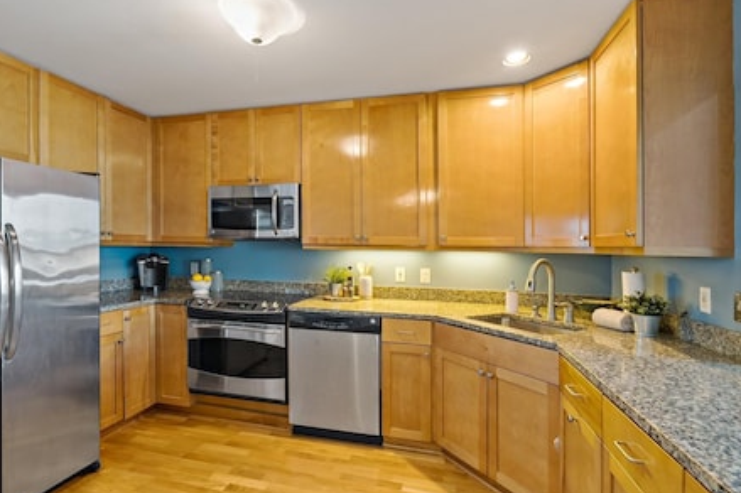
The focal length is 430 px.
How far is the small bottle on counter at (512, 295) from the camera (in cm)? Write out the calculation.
Endpoints: (511, 281), (511, 314)
Actual size ≈ 21.4 cm
Size in the image = 314 − 281 = 33 px
Distance from the camera = focal length × actual size ÷ size in the image = 430 × 21.4 ÷ 33 = 278.8 cm
